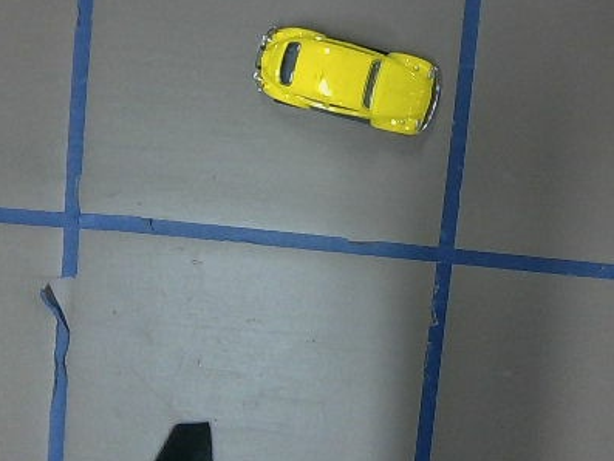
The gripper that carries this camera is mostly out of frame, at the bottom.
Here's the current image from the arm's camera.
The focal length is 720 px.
Q1. Give the horizontal offset in the image from the fingertips to the yellow beetle car at column 307, row 68.
a) 0.05 m to the left b) 0.05 m to the right
A1. a

Q2. How far to go forward till I'm level with the yellow beetle car at column 307, row 68?
a) 0.28 m b) 0.16 m c) 0.09 m
A2. a

